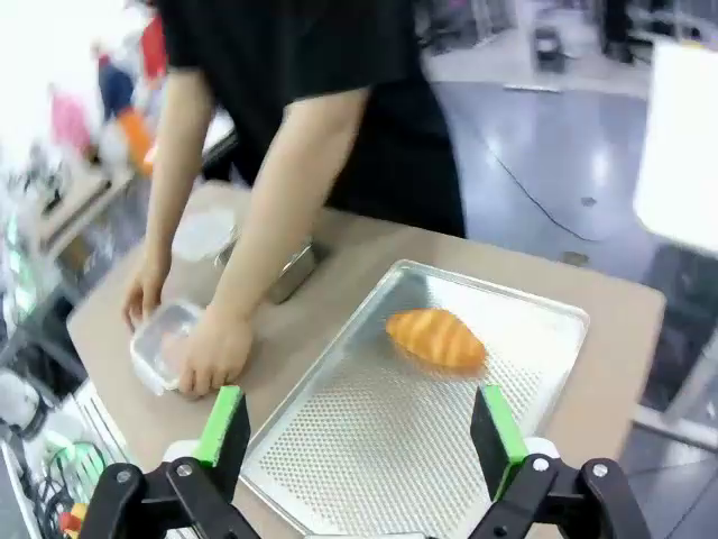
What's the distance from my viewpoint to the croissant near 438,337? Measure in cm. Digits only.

47.8

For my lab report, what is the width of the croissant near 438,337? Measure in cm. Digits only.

6.6

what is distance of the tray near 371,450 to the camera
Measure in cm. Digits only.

44.8

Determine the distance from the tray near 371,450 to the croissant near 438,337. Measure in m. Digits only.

0.156

